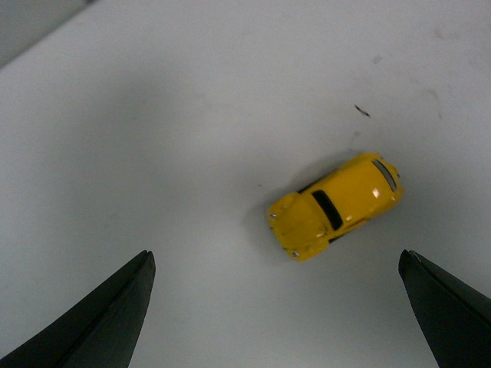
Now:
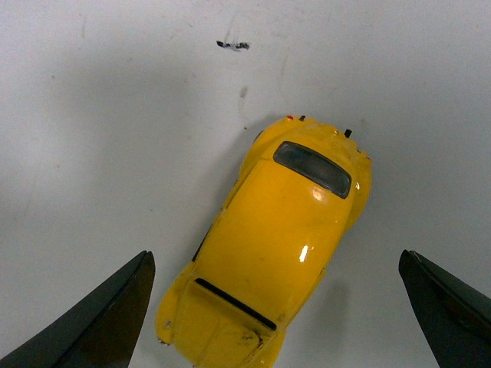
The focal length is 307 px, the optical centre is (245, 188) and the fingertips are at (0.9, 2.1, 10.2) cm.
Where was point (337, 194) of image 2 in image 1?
[391, 188]
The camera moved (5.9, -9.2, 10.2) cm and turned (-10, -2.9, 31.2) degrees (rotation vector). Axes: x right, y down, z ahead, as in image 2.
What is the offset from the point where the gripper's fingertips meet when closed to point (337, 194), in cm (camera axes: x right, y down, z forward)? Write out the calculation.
Same point in image 1: (391, 188)
Lens distortion: small
Without the rotation = (391, 188) rotated by (10, 2.9, -31.2) degrees = (378, 50)
Parallax in y = 50 - 194 = -144 px
Pixels from centre = 50 - 188 = -138 px
Depth = (focal length * move down - pixels from centre * move ahead) / parallax = (307 * (-9.2) - (-138) * 10.2) / (-144) = (-2824.4 - (-1407.6)) / (-144) = -1416.8 / (-144) = 9.8 cm
Right of the camera = (x - centre x) * depth / focal length = (337 - 245) * 9.8 / 307 = 2.9 cm
Down from the camera = (y - centre y) * depth / focal length = (194 - 188) * 9.8 / 307 = 0.2 cm
Offset = (right, down, depth) - fingertips = (2.9, 0.2, 9.8) - (0.9, 2.1, 10.2) = (2.0, -1.9, -0.4) cm
Is that point where the fingertips would close? no
